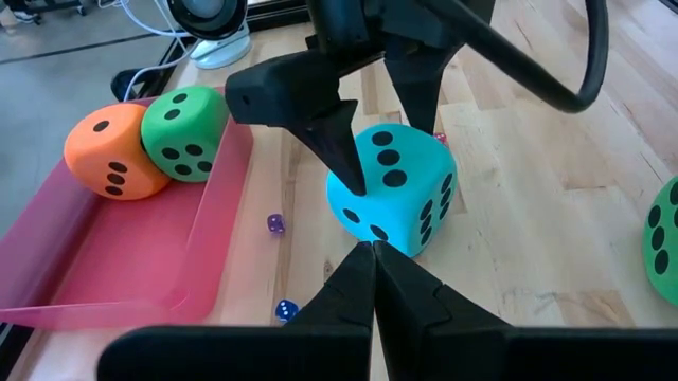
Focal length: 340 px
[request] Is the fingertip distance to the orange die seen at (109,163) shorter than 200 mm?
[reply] no
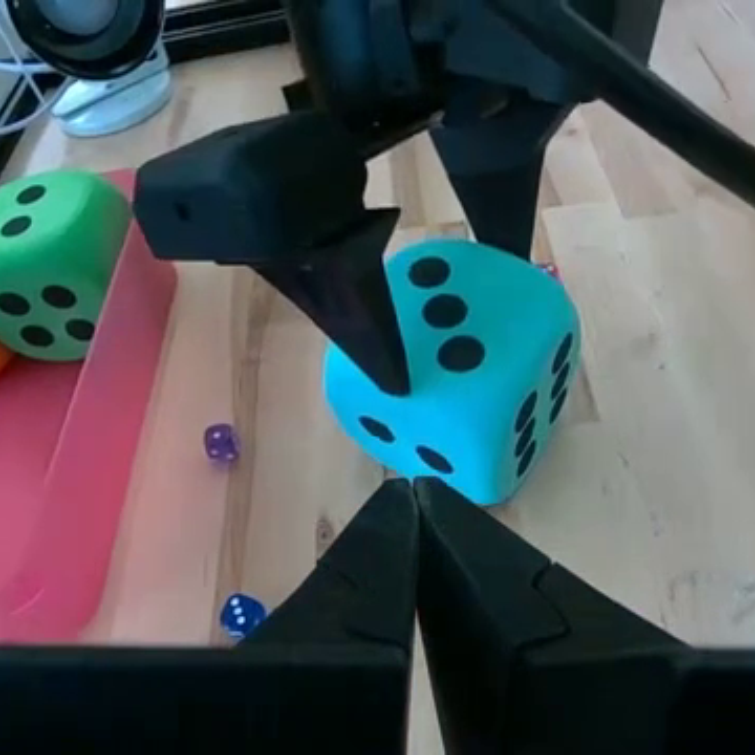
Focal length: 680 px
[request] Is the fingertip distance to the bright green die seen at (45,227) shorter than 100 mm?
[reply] no
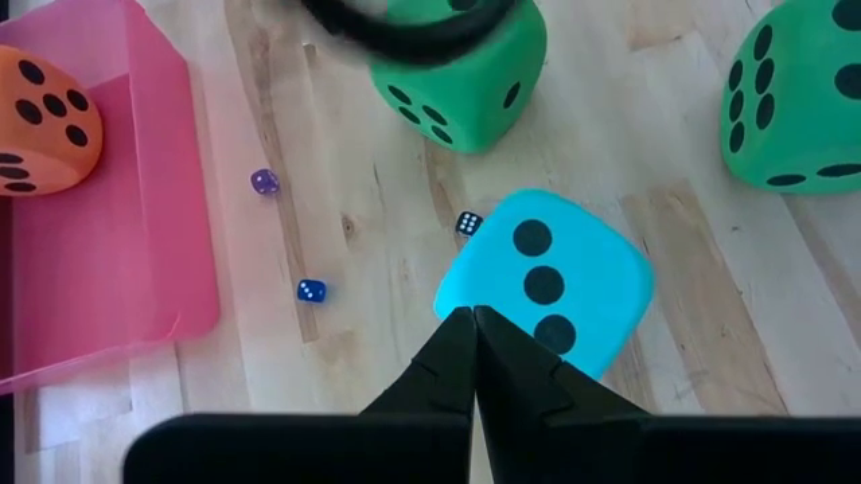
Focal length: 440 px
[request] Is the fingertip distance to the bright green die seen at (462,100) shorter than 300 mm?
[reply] yes
